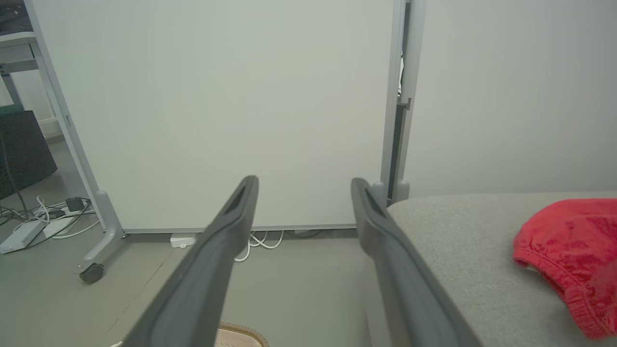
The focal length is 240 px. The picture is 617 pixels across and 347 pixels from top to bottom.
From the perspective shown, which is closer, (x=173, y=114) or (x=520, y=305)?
(x=520, y=305)

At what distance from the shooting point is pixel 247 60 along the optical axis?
0.630 m

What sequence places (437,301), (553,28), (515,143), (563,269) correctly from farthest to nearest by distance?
1. (515,143)
2. (553,28)
3. (563,269)
4. (437,301)

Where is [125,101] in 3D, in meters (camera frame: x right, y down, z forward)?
(-0.536, -0.205, 0.681)

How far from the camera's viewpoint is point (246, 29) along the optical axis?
600mm

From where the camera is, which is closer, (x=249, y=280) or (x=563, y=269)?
(x=563, y=269)

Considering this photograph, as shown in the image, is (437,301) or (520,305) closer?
(437,301)

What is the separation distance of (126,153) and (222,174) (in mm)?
315

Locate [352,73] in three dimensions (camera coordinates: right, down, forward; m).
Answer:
(0.123, -0.266, 0.635)

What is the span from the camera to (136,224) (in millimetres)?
862

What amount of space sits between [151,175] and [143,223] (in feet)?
0.711

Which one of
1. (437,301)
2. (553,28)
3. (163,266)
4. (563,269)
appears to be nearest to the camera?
(437,301)

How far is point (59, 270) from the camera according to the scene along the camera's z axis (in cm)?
79.0

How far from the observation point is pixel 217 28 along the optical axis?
0.600m

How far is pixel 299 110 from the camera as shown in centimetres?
67.9

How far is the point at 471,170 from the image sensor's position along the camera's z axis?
738mm

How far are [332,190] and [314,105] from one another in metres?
0.281

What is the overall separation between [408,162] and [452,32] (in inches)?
14.39

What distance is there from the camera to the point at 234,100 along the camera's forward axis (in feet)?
2.203

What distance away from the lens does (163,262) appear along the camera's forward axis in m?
0.814

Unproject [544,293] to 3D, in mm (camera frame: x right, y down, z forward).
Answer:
(254, 130, 234)

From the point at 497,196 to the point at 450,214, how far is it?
143 mm

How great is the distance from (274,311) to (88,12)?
940mm
